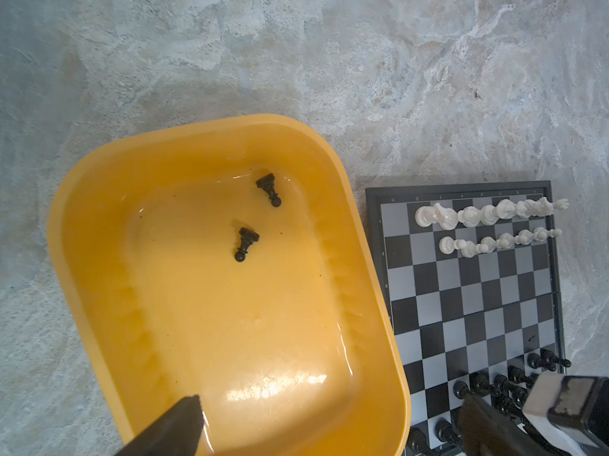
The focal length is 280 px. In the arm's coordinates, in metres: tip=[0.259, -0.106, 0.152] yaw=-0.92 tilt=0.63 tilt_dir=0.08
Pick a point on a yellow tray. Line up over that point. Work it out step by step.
Yellow tray: pixel (266, 334)
Going straight down, the gripper lands at: (264, 327)
Gap right in the image ≈ 0.002 m
Gap up in the image ≈ -0.005 m
Image right, in the arm's axes = (cos(yaw), sin(yaw)) = (cos(-0.92), sin(-0.92)) = (0.606, -0.796)
Image up, in the arm's axes = (-sin(yaw), cos(yaw)) = (0.796, 0.606)
Move = gap right × image right + gap up × image up = 0.002 × (0.606, -0.796) + (-0.005) × (0.796, 0.606) = (-0.003, -0.005) m
New position = tip + move = (0.259, -0.106) + (-0.003, -0.005) = (0.256, -0.111) m
Distance to move = √((-0.003)² + (-0.005)²) = 0.006 m
Lined up before the move (within 0.02 m)? 0.006 < 0.02, so yes
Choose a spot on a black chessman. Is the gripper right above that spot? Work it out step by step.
Black chessman: pixel (417, 440)
Going straight down, the gripper lands at: (264, 327)
Gap right in the image ≈ 0.136 m
Gap up in the image ≈ -0.102 m
Image right, in the arm's axes = (cos(yaw), sin(yaw)) = (cos(-0.92), sin(-0.92)) = (0.606, -0.796)
Image up, in the arm's axes = (-sin(yaw), cos(yaw)) = (0.796, 0.606)
Move = gap right × image right + gap up × image up = 0.136 × (0.606, -0.796) + (-0.102) × (0.796, 0.606) = (0.001, -0.170) m
New position = tip + move = (0.259, -0.106) + (0.001, -0.170) = (0.260, -0.276) m
Distance to move = √(0.001² + (-0.170)²) = 0.170 m
Lined up (within 0.02 m)? 0.170 ≥ 0.02, so no
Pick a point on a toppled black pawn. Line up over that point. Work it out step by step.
Toppled black pawn: pixel (266, 181)
Going straight down, the gripper lands at: (264, 327)
Gap right in the image ≈ -0.001 m
Gap up in the image ≈ 0.111 m
Image right, in the arm's axes = (cos(yaw), sin(yaw)) = (cos(-0.92), sin(-0.92)) = (0.606, -0.796)
Image up, in the arm's axes = (-sin(yaw), cos(yaw)) = (0.796, 0.606)
Move = gap right × image right + gap up × image up = -0.001 × (0.606, -0.796) + 0.111 × (0.796, 0.606) = (0.088, 0.068) m
New position = tip + move = (0.259, -0.106) + (0.088, 0.068) = (0.347, -0.038) m
Distance to move = √(0.088² + 0.068²) = 0.111 m
Lined up before the move (within 0.02 m)? 0.111 ≥ 0.02, so no
